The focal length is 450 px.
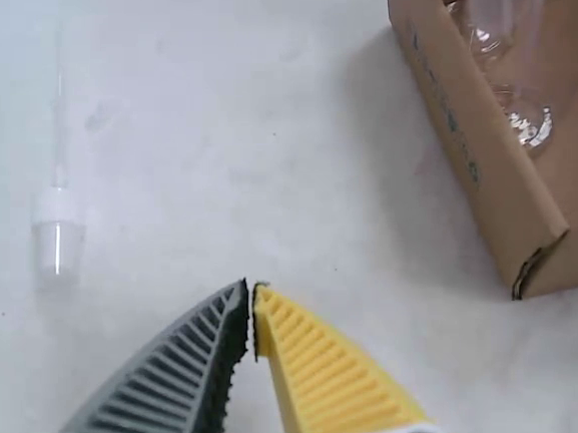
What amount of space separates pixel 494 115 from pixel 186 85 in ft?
0.623

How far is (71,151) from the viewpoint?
28.4cm

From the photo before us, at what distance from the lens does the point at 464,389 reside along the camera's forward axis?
182 millimetres

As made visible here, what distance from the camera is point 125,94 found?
29.8cm

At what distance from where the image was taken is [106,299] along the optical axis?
22.6cm

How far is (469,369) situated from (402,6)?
0.641 feet

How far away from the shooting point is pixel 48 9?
0.373m

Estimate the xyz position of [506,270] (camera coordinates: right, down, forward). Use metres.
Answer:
(0.092, 0.023, 0.193)

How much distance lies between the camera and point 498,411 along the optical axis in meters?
0.177

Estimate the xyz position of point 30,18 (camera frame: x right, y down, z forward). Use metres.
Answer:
(-0.212, -0.162, 0.372)

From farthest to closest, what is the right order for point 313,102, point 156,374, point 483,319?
point 313,102 → point 483,319 → point 156,374

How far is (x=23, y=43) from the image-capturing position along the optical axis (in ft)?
1.181

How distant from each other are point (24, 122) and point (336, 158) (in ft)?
0.711

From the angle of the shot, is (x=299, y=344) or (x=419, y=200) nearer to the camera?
(x=299, y=344)

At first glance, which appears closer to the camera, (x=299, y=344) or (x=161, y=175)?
(x=299, y=344)

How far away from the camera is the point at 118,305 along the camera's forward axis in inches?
8.67

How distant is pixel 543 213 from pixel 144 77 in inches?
9.95

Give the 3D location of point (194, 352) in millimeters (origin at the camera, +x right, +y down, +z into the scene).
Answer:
(-22, 32, 105)

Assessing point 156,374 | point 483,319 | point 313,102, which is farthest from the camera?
point 313,102

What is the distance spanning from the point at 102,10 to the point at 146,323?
0.880 ft

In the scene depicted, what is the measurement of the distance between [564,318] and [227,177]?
175 millimetres

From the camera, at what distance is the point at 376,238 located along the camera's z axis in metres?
0.219

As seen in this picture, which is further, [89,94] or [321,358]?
[89,94]
